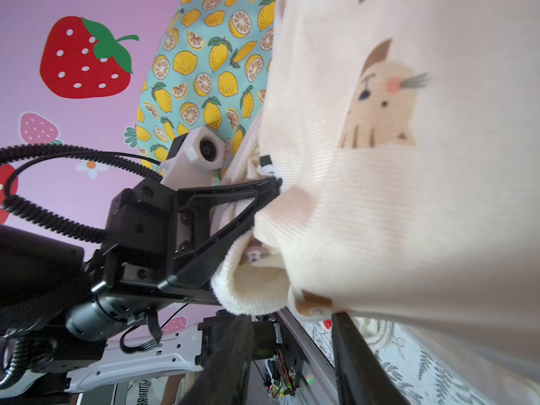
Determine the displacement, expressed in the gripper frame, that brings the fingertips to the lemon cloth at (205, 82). Left by 4.4 inches, then up by 3.3 inches, then forward by 10.3 inches
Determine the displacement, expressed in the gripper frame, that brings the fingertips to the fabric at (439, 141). Right by 1.4 inches, then up by 3.0 inches, then back by 0.2 inches
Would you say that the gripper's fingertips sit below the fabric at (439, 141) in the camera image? Yes
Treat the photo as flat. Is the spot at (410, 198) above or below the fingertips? Above
